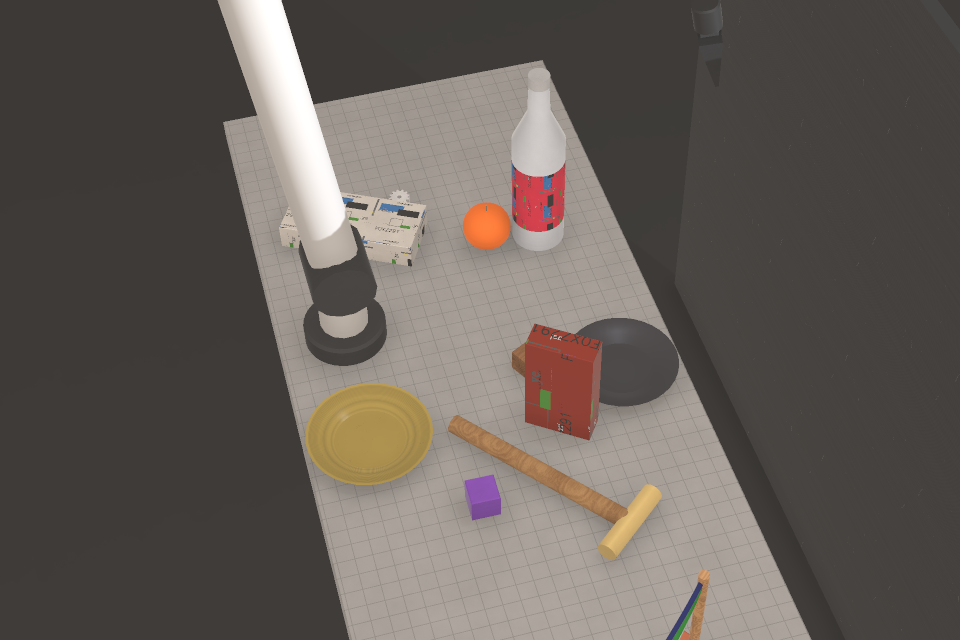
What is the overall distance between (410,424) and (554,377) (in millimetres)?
216

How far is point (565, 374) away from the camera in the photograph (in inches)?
79.03

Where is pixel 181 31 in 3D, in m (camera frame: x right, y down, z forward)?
(-0.697, -0.673, 3.700)

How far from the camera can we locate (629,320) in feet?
7.232

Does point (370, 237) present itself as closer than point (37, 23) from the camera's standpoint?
Yes

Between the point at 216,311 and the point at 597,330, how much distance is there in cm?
114.7

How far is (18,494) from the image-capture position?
2843mm

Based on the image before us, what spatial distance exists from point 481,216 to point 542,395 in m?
0.343

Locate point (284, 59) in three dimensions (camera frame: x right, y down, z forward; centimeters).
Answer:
(-22.2, -29.6, 180.2)

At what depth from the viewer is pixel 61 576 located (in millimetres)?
2728

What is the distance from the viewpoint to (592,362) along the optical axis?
6.465 ft

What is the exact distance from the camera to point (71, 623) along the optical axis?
2.666 metres

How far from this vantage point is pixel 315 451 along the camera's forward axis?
2072 mm

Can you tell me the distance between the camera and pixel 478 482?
200.6 cm

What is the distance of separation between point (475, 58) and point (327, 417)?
5.499ft

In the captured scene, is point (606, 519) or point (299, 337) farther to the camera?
point (299, 337)

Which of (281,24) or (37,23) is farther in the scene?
(37,23)
